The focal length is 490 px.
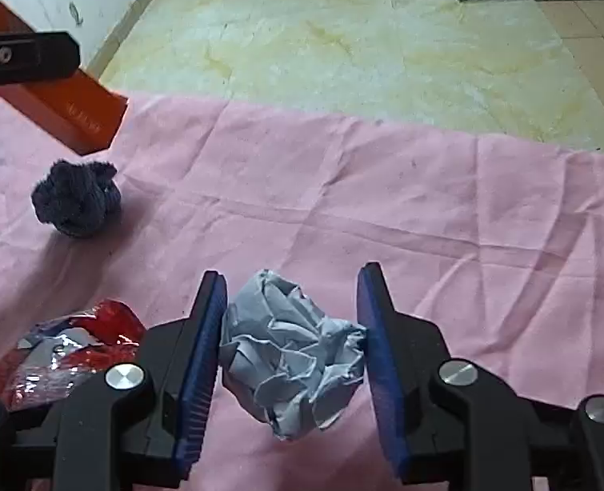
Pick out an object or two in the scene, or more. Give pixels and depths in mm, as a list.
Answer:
- blue yarn ball (77, 199): 183 mm
- crumpled pale-blue paper ball (291, 365): 102 mm
- red wrapper (55, 353): 132 mm

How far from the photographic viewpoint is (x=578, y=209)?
6.14 inches

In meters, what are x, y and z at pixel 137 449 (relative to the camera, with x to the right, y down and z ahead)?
(-0.025, 0.032, 0.069)

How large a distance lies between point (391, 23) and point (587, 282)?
1.747m

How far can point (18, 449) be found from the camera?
67 mm

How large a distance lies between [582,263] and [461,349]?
0.170ft

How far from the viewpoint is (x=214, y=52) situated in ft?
5.700

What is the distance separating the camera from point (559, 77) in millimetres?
1332

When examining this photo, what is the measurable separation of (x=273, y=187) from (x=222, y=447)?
102 millimetres

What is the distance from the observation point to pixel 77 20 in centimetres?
159.8

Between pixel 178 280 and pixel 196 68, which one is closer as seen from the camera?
pixel 178 280

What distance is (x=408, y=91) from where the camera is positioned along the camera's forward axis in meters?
1.407

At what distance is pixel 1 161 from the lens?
242 millimetres

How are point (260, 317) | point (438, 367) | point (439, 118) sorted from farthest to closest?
point (439, 118) → point (260, 317) → point (438, 367)

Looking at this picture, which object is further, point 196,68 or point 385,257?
point 196,68

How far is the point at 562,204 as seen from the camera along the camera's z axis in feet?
0.521

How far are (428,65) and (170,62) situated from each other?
978mm

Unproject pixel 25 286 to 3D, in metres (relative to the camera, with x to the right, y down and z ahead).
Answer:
(-0.117, 0.022, 0.186)
